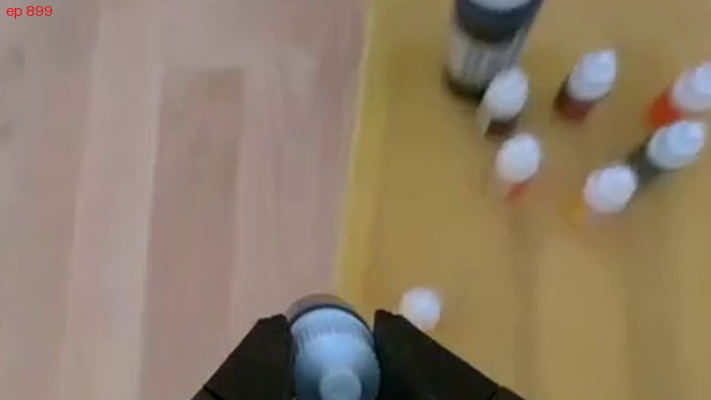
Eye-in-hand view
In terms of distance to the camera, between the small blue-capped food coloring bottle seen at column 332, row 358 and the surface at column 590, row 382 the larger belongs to the surface at column 590, row 382.
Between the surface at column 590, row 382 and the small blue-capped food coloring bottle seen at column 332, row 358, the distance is 22.8 centimetres.
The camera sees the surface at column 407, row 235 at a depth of 30.7 centimetres.
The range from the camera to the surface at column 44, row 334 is 30.3 centimetres.
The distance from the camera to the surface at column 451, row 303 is 29.6 centimetres.
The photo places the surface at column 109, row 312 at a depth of 30.5 centimetres.
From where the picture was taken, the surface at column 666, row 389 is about 28.0 centimetres away.
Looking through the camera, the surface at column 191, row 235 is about 31.5 centimetres away.
